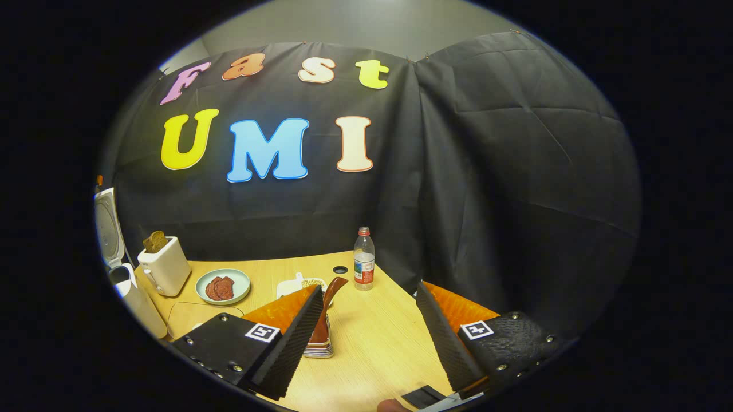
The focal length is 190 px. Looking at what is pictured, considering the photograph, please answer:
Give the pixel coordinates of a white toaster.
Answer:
(164, 266)

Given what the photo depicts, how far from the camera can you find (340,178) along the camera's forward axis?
0.80m

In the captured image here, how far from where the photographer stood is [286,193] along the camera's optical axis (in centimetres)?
72.1

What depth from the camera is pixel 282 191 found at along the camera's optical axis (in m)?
0.71

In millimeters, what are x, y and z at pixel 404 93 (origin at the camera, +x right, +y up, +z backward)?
(210, 743, -826)

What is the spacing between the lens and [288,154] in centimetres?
70.0

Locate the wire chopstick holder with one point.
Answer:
(322,347)

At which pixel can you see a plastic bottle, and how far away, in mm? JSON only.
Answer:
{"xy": [363, 260], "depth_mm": 493}

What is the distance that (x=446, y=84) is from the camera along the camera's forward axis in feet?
2.29

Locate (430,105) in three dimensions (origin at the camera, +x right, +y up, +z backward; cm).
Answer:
(34.2, 63.6, -79.8)

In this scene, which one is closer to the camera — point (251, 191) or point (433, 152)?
point (251, 191)

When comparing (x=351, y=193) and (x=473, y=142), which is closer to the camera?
(x=473, y=142)

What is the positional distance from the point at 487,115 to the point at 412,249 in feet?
2.60

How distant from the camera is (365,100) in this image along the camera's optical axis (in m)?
0.79

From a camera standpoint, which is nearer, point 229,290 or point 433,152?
point 229,290

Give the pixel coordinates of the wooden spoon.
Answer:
(327,303)

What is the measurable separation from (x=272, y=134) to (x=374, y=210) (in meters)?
0.63

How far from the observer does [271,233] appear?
716 millimetres

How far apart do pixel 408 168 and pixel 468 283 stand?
2.151ft

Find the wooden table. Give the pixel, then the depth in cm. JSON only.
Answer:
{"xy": [378, 337], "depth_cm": 32.0}

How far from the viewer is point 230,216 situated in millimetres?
633

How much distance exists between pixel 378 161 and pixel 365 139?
13.7cm

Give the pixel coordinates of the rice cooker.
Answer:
(129,289)
